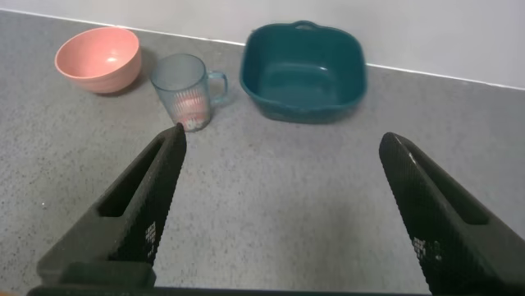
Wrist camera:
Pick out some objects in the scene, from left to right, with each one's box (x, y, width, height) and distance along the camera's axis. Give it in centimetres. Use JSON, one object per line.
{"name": "pink bowl", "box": [55, 27, 86, 66], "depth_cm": 54.4}
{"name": "clear glass mug", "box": [150, 53, 78, 79], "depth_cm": 43.1}
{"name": "teal plastic basin", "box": [240, 21, 127, 102], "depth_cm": 55.2}

